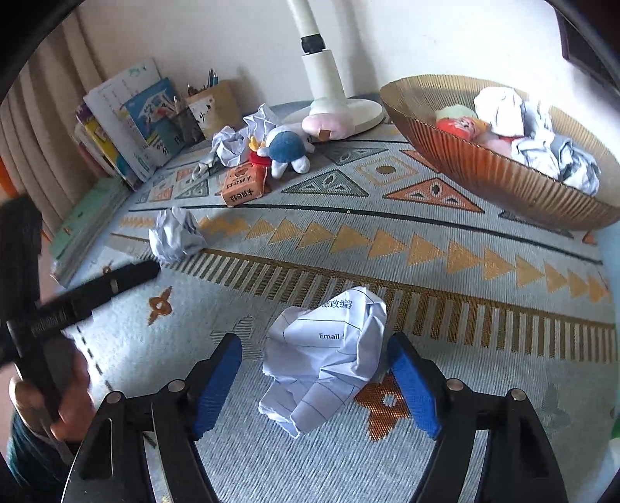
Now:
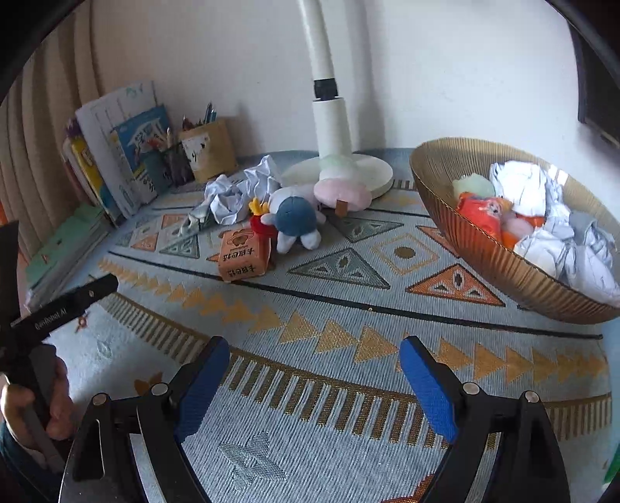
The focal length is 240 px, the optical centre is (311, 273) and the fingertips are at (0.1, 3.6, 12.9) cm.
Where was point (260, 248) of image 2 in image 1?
[257, 176]
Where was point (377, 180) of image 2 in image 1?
[365, 116]
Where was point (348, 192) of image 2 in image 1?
[330, 122]
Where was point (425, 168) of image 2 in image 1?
[405, 99]
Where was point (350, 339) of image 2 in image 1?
[328, 235]
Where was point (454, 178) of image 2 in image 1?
[437, 108]
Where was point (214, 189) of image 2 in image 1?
[220, 138]
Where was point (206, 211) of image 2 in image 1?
[213, 156]
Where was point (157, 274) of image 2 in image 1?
[172, 215]
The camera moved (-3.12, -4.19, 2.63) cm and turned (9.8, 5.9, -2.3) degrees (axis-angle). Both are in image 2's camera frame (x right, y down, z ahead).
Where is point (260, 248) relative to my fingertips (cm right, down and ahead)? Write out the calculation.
Match in image 1: (257, 176)
Lens distortion: too large to triangulate
Depth ~ 20.9 cm
Right of the camera = (x - centre x) * depth / focal length = (260 - 311) * 20.9 / 240 = -4.4 cm
Down from the camera = (y - centre y) * depth / focal length = (248 - 273) * 20.9 / 240 = -2.2 cm
Offset = (right, down, depth) - fingertips = (-4.4, -2.2, 20.9) - (0.1, 3.6, 12.9) = (-4.5, -5.8, 8.0) cm
If I closed now, would that point be between the fingertips? no
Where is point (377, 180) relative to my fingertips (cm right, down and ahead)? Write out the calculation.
Match in image 1: (365, 116)
Lens distortion: too large to triangulate
Depth ~ 27.6 cm
Right of the camera ~ 8.2 cm
Down from the camera ~ -11.6 cm
Offset = (right, down, depth) - fingertips = (8.2, -11.6, 27.6) - (0.1, 3.6, 12.9) = (8.1, -15.2, 14.7) cm
If I closed now, would that point be between the fingertips? no
